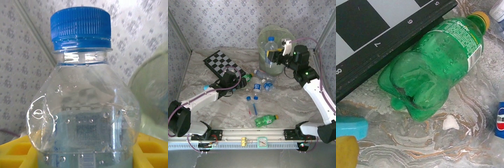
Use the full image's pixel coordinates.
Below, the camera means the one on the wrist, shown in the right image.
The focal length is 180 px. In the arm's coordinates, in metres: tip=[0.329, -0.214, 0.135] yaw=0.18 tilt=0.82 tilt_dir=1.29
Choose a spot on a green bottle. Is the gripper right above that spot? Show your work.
Green bottle: pixel (439, 59)
Going straight down, the gripper lands at: (402, 135)
Gap right in the image ≈ 0.015 m
Gap up in the image ≈ 0.064 m
Image right, in the arm's axes = (cos(yaw), sin(yaw)) = (cos(0.18), sin(0.18)) = (0.984, 0.179)
Image up, in the arm's axes = (-sin(yaw), cos(yaw)) = (-0.179, 0.984)
Move = gap right * image right + gap up * image up = 0.015 * (0.984, 0.179) + 0.064 * (-0.179, 0.984) = (0.003, 0.066) m
New position = tip + move = (0.329, -0.214) + (0.003, 0.066) = (0.332, -0.148) m
Distance to move = sqrt(0.003^2 + 0.066^2) = 0.066 m
Lined up (within 0.02 m)? 0.066 >= 0.02, so no
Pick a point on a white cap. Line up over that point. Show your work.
White cap: pixel (502, 9)
Going straight down, the gripper lands at: (402, 135)
Gap right in the image ≈ 0.112 m
Gap up in the image ≈ 0.157 m
Image right, in the arm's axes = (cos(yaw), sin(yaw)) = (cos(0.18), sin(0.18)) = (0.984, 0.179)
Image up, in the arm's axes = (-sin(yaw), cos(yaw)) = (-0.179, 0.984)
Move = gap right * image right + gap up * image up = 0.112 * (0.984, 0.179) + 0.157 * (-0.179, 0.984) = (0.082, 0.175) m
New position = tip + move = (0.329, -0.214) + (0.082, 0.175) = (0.411, -0.039) m
Distance to move = sqrt(0.082^2 + 0.175^2) = 0.193 m
Lined up to begin with (within 0.02 m)? 0.193 >= 0.02, so no
